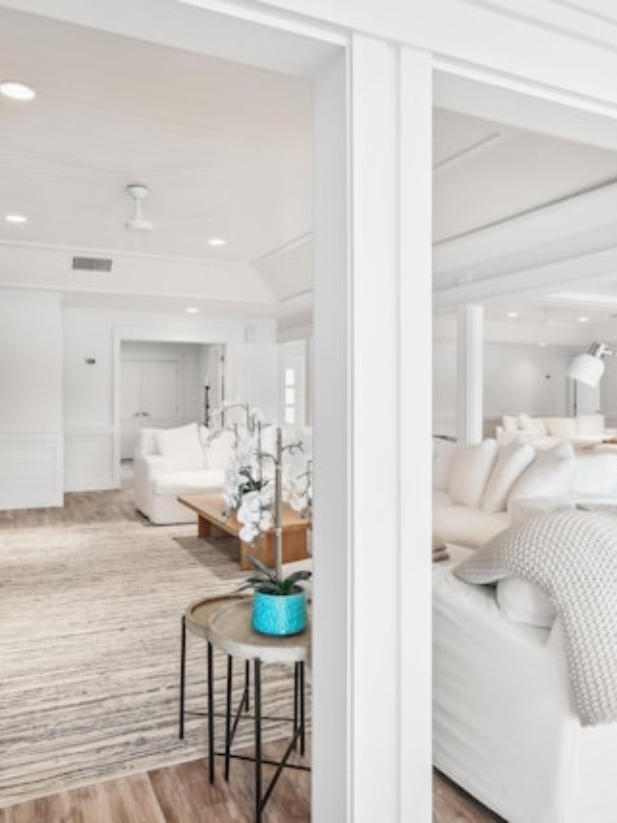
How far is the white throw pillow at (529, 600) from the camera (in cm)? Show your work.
Endpoints: (494, 592), (556, 613)
True span ≈ 17.5 cm
Span in the image = √((556 - 494)² + (613 - 592)²) = 65 px
Focal length ≈ 640 px
Distance from the camera = focal length · true span / span in the image = 640 · 17.5 / 65 = 172.3 cm
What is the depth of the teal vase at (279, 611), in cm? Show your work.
Endpoints: (250, 615), (307, 615)
True span ≈ 16.0 cm
Span in the image = 307 - 250 = 57 px
Distance from the camera = focal length · true span / span in the image = 640 · 16.0 / 57 = 179.6 cm
